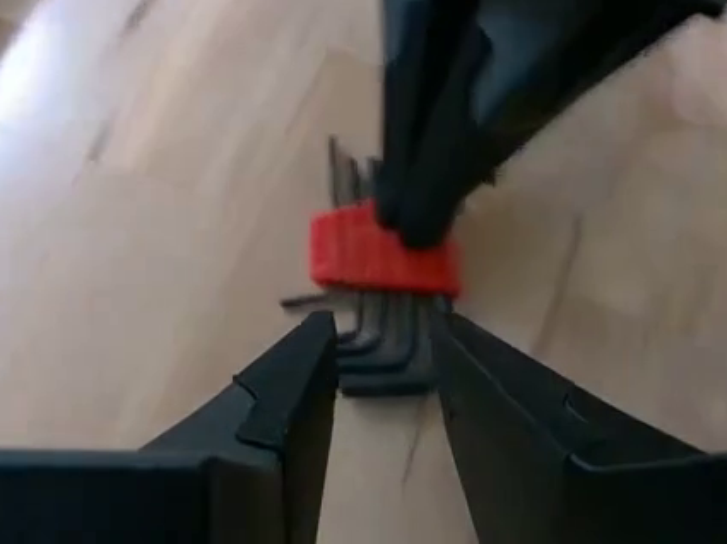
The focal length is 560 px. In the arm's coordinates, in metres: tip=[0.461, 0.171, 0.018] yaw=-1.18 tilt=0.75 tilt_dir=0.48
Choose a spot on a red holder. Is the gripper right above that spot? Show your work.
Red holder: at (382, 250)
Where the gripper would land: (384, 355)
Error right in the picture ≈ 0.000 m
Error up in the picture ≈ 0.024 m
Picture right, in the arm's axes = (cos(yaw), sin(yaw)) = (cos(-1.18), sin(-1.18)) = (0.381, -0.925)
Picture up, in the arm's axes = (-sin(yaw), cos(yaw)) = (0.925, 0.381)
Move = error right × picture right + error up × picture up = 0.000 × (0.381, -0.925) + 0.024 × (0.925, 0.381) = (0.022, 0.009) m
Target = tip + move = (0.461, 0.171) + (0.022, 0.009) = (0.483, 0.180) m
Distance to move = √(0.022² + 0.009²) = 0.024 m
Lined up (within 0.02 m)? 0.024 ≥ 0.02, so no
